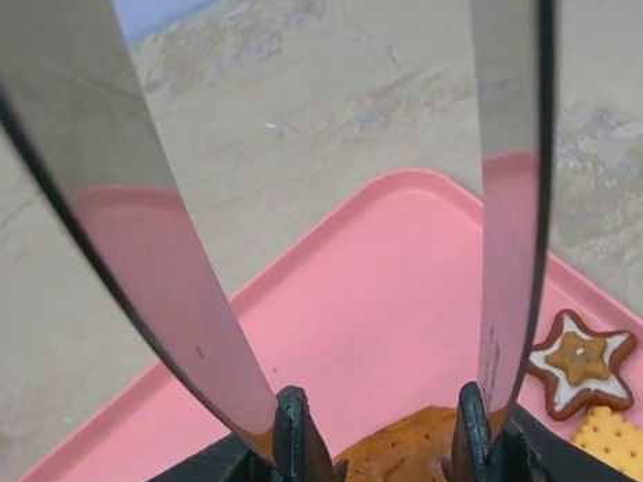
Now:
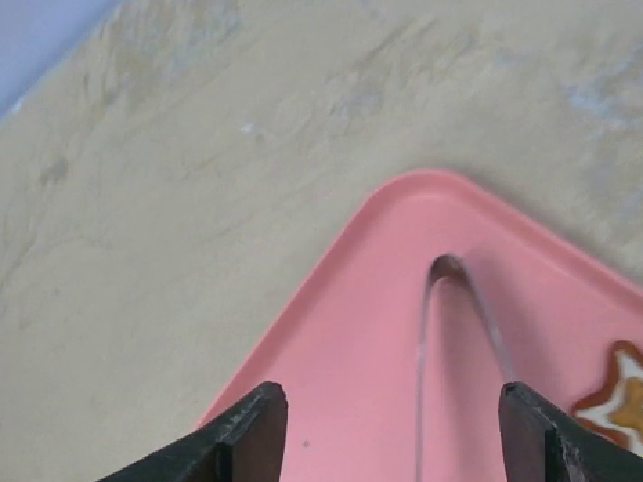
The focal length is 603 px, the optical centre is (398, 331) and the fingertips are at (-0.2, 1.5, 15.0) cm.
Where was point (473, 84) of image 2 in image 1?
[465, 120]
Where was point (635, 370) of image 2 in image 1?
[574, 328]
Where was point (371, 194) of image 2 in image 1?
[370, 181]
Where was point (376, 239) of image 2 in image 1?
[368, 219]
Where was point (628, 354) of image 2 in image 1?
[571, 317]
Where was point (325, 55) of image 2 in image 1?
[348, 83]
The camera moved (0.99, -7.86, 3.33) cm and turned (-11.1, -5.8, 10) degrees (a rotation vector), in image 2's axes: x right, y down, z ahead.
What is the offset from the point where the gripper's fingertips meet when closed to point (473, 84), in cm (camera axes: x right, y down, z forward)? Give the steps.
Same point in image 1: (465, 120)
Lens distortion: small
Without the rotation = (465, 120) rotated by (11.1, 5.8, -10) degrees = (484, -42)
Parallax in y = -42 − 84 = -126 px
Pixels from centre = -42 − 331 = -373 px
Depth = (focal length × move down − pixels from centre × move ahead) / parallax = (603 × (-7.86) − (-373) × 3.33) / (-126) = (-4739.58 − (-1242.09)) / (-126) = -3497.49 / (-126) = 27.8 cm
Right of the camera = (x − centre x) × depth / focal length = (473 − 398) × 27.8 / 603 = 3.5 cm
Down from the camera = (y − centre y) × depth / focal length = (84 − 331) × 27.8 / 603 = -11.4 cm
Offset = (right, down, depth) − fingertips = (3.5, -11.4, 27.8) − (-0.2, 1.5, 15.0) = (3.7, -12.9, 12.8) cm
If I closed now, would that point be between the fingertips? no
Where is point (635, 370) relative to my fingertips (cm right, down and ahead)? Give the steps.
Same point in image 1: (574, 328)
Lens distortion: small
Without the rotation = (574, 328) rotated by (11.1, 5.8, -10) degrees = (634, 169)
Parallax in y = 169 − 370 = -201 px
Pixels from centre = 169 − 331 = -162 px
Depth = (focal length × move down − pixels from centre × move ahead) / parallax = (603 × (-7.86) − (-162) × 3.33) / (-201) = (-4739.58 − (-539.46)) / (-201) = -4200.12 / (-201) = 20.9 cm
Right of the camera = (x − centre x) × depth / focal length = (635 − 398) × 20.9 / 603 = 8.2 cm
Down from the camera = (y − centre y) × depth / focal length = (370 − 331) × 20.9 / 603 = 1.4 cm
Offset = (right, down, depth) − fingertips = (8.2, 1.4, 20.9) − (-0.2, 1.5, 15.0) = (8.4, -0.1, 5.9) cm
If I closed now, would that point be between the fingertips? no
